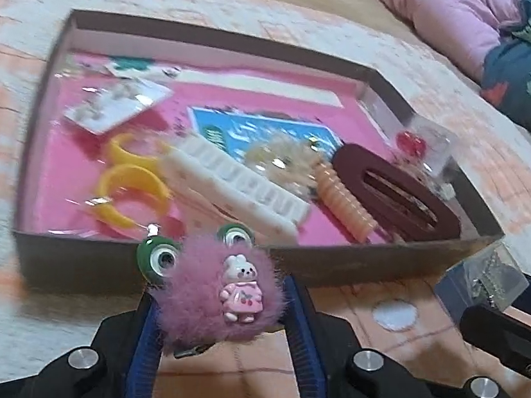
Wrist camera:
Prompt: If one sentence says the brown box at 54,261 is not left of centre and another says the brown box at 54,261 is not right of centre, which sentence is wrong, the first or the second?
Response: The first

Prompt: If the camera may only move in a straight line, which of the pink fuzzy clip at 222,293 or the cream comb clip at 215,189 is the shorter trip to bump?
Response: The pink fuzzy clip

